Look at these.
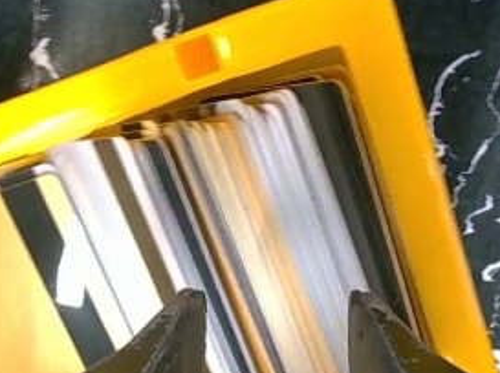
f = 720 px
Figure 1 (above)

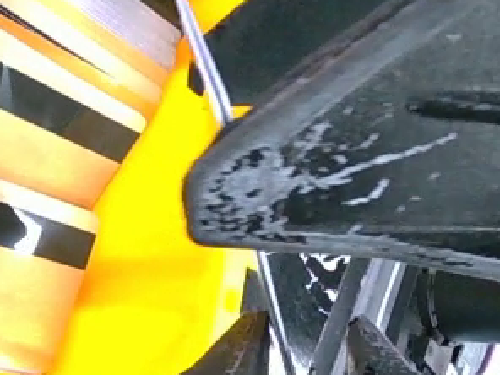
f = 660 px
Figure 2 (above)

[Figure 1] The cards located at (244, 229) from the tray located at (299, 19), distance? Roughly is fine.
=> Approx. 6 cm.
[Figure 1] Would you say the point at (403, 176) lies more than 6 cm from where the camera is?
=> Yep.
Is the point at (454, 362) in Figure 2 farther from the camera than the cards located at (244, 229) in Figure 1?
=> Yep.
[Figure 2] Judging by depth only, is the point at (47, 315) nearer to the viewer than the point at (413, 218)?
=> Nope.
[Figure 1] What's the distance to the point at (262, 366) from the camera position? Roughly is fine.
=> Approx. 18 cm.
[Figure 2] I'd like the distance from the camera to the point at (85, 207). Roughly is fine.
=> Approx. 23 cm.
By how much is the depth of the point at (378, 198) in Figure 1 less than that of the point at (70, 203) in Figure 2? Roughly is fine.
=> 6 cm.
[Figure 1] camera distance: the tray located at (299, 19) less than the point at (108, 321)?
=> Yep.
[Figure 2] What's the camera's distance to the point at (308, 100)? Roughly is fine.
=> Approx. 9 cm.
